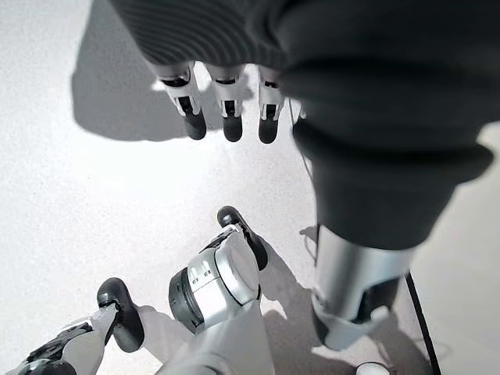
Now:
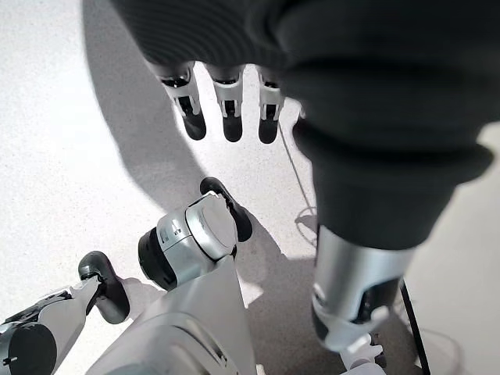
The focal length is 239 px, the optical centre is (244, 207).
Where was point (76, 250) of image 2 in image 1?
[96, 276]
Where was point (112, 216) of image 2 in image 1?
[131, 243]
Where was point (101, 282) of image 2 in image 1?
[119, 310]
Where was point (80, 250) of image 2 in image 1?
[99, 276]
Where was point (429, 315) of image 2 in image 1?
[451, 352]
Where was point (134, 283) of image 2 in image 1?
[149, 311]
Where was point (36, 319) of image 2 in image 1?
[60, 355]
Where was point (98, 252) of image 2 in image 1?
[116, 279]
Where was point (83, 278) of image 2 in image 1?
[101, 305]
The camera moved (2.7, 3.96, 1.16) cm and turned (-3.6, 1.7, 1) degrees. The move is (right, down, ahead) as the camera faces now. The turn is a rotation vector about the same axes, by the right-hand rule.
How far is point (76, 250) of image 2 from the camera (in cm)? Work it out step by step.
In image 1: (96, 276)
Lens distortion: too large to triangulate
Estimated depth ≈ 67.2 cm
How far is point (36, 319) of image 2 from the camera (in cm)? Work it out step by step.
In image 1: (60, 355)
Lens distortion: too large to triangulate
Estimated depth ≈ 36.0 cm
